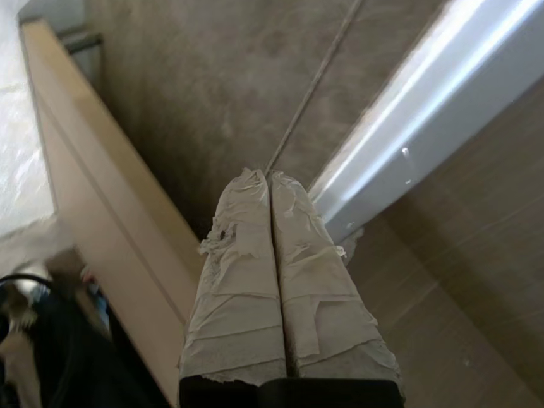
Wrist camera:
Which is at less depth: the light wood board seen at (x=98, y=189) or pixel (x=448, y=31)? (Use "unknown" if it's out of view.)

Pixel (x=448, y=31)

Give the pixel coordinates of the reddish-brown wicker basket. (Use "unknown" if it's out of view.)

unknown

